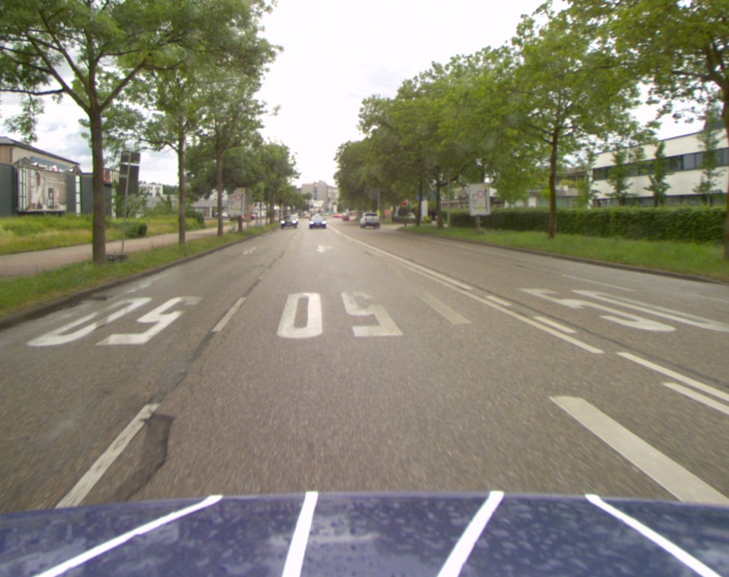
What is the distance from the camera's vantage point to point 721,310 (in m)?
10.2

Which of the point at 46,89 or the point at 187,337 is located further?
the point at 46,89

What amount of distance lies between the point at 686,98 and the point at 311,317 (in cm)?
1654

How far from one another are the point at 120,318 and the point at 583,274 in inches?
487

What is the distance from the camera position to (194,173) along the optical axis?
39.4 meters

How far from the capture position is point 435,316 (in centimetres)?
884

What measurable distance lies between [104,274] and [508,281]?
32.3 ft

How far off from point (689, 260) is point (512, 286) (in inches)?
324

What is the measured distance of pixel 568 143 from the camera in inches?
1138

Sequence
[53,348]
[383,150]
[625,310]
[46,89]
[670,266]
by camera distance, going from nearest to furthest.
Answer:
[53,348] → [625,310] → [46,89] → [670,266] → [383,150]

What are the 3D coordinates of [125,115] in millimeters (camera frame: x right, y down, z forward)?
(-9076, -6499, 19330)

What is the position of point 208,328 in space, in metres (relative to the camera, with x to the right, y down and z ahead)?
(-2.39, 0.59, 8.22)

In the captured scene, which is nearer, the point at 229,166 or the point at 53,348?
the point at 53,348

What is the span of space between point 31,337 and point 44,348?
3.12 ft

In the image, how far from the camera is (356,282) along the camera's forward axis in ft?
43.0

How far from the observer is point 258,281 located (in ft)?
45.1

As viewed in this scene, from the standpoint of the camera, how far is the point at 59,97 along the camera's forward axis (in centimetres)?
1288

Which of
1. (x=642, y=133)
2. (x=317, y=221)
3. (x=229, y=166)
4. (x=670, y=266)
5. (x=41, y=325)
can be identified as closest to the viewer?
(x=41, y=325)

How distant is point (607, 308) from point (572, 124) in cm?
1940

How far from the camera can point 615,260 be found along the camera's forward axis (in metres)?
19.0

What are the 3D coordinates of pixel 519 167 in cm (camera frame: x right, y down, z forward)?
(1056, -841, 3818)

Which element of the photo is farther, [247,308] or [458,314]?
[247,308]

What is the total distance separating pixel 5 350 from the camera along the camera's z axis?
7.01m
